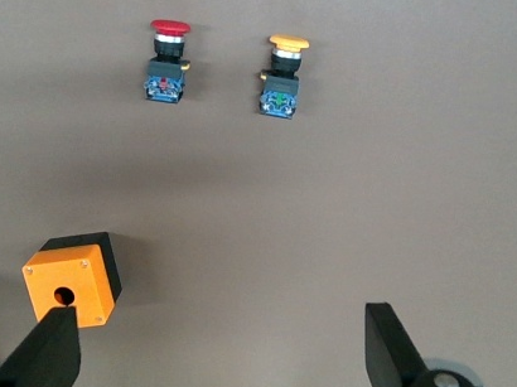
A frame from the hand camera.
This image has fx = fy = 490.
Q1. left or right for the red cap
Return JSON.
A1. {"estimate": "left"}

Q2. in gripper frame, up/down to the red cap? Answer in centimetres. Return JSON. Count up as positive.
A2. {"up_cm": 12.7}

